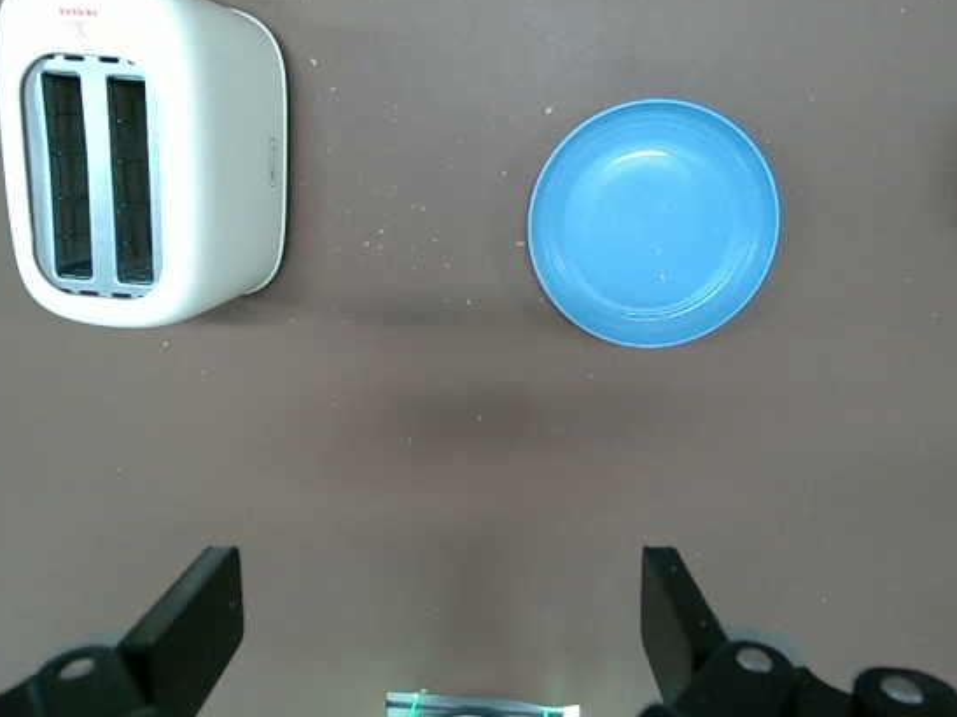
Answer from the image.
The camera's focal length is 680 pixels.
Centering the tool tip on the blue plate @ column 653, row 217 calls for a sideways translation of 5.7 inches to the right.
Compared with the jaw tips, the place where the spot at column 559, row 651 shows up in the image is lower.
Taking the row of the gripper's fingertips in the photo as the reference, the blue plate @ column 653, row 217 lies above it.
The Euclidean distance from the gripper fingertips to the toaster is 15.9 inches.
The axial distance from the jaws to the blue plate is 15.8 inches.
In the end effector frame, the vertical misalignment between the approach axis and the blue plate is 3.9 inches up.
